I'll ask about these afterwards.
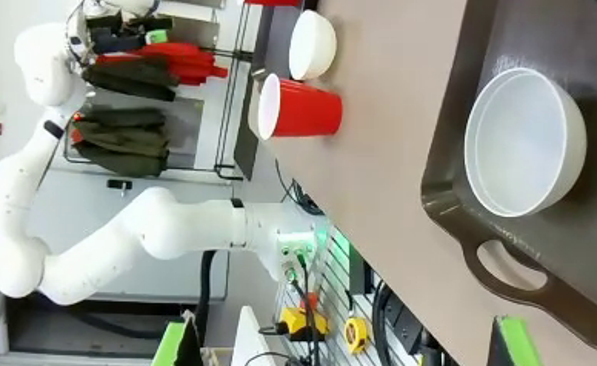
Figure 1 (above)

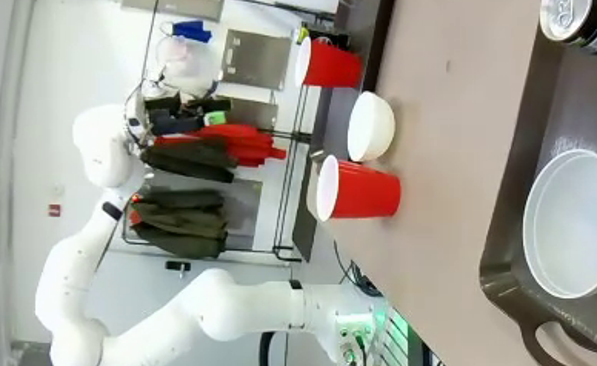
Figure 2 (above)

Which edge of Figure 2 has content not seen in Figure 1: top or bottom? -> top
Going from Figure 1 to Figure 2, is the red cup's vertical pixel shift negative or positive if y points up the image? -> negative
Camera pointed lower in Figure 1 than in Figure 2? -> yes
